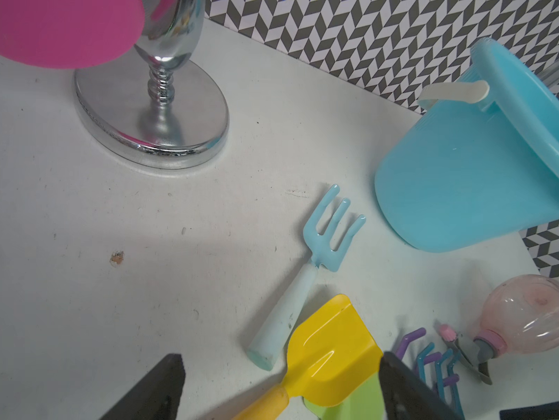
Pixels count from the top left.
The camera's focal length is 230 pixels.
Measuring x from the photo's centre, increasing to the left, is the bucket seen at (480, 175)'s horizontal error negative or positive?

negative

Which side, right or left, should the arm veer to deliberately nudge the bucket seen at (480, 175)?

right

